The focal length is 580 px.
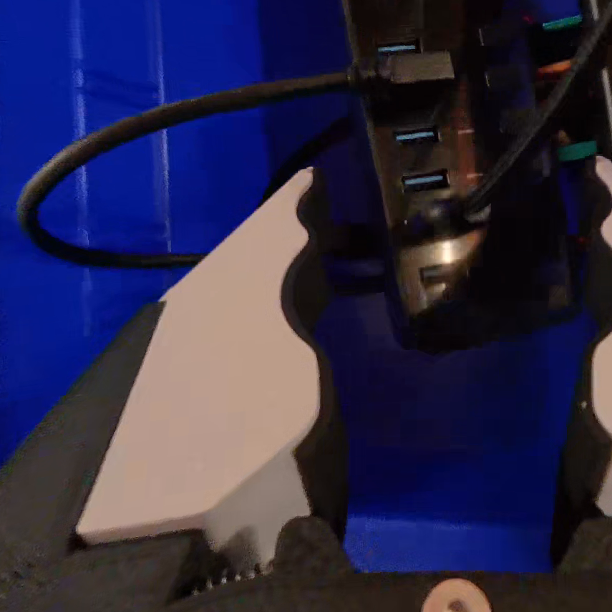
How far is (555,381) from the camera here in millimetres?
187

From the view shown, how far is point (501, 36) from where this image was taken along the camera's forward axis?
0.132 meters

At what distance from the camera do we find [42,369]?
7.21 inches

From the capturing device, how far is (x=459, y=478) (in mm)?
192

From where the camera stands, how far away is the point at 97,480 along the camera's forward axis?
0.078m

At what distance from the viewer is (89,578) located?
0.226 feet

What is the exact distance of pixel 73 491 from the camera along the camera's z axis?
77 mm
